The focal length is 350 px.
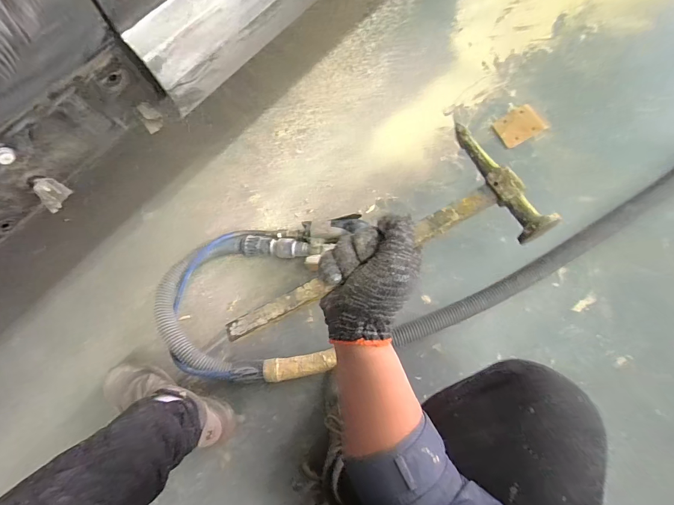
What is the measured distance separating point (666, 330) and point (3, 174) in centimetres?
113.8

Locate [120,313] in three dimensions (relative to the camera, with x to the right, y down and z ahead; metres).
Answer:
(-0.464, 0.131, 0.756)

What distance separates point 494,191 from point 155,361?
0.727 meters

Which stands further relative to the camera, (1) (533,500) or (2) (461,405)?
(2) (461,405)

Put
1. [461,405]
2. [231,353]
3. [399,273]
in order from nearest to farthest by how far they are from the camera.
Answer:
[399,273]
[461,405]
[231,353]

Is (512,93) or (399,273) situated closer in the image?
(399,273)

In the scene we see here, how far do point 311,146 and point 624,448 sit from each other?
2.824ft

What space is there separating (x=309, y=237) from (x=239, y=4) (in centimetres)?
41.8

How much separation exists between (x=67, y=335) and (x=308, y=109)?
0.734 m

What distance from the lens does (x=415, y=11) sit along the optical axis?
34.53 inches

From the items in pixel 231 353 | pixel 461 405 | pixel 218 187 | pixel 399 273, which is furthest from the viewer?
pixel 218 187

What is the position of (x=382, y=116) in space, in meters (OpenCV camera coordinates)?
(0.104, -0.312, 0.809)

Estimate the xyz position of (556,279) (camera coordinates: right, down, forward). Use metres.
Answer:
(0.454, 0.057, 0.730)

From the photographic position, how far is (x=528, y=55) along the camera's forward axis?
0.856 m

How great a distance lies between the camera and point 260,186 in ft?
2.603

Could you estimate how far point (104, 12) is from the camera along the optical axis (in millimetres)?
289

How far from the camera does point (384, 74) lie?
0.837 m

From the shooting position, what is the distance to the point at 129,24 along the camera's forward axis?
0.323m

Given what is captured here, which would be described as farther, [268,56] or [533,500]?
[268,56]

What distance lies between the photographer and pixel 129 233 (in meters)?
0.795

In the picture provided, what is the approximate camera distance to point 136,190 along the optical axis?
0.862m

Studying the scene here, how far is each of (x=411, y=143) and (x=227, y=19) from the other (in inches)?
20.14

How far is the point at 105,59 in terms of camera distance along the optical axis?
0.340 meters
